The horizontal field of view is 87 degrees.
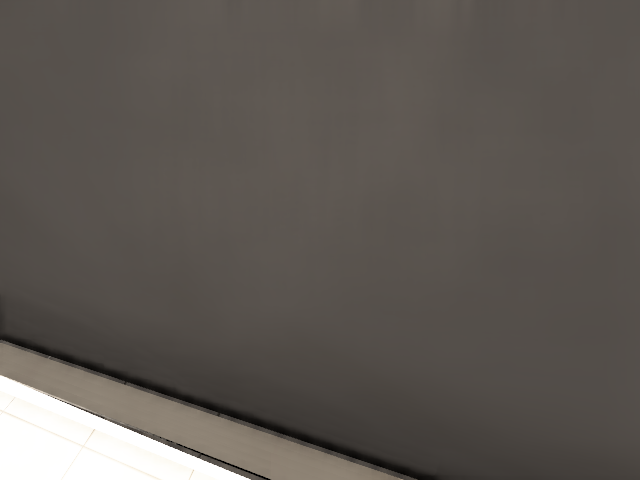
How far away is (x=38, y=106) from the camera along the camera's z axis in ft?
0.603

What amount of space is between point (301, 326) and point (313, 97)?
0.211 meters

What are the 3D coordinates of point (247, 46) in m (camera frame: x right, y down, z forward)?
(-0.027, -0.072, 0.124)

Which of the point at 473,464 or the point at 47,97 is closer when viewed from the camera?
the point at 47,97

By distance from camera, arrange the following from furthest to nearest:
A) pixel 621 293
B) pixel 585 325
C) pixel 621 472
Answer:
1. pixel 621 472
2. pixel 585 325
3. pixel 621 293

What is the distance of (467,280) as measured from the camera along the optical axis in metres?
0.183

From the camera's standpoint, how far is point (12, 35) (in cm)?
15.3

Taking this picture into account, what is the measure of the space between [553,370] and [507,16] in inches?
8.82

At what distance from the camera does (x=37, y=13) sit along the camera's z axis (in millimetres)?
141

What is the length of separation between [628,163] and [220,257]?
0.226 metres

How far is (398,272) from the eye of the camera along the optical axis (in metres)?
0.197

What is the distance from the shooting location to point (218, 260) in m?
0.252

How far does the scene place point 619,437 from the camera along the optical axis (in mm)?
268

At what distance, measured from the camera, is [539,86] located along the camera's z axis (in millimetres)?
105

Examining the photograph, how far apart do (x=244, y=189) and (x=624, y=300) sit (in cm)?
19.7

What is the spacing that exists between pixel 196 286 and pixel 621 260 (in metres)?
0.288

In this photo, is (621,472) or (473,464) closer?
(621,472)

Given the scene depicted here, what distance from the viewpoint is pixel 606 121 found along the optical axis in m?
0.107

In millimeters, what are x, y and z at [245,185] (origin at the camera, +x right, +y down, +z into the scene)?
(-40, -29, 181)

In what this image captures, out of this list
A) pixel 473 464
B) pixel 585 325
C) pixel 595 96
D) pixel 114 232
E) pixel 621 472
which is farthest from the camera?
pixel 473 464

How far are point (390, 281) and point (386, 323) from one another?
54 mm

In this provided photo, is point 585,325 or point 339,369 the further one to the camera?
point 339,369

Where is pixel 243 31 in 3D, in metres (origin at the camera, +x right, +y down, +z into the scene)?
(-0.028, -0.075, 0.120)
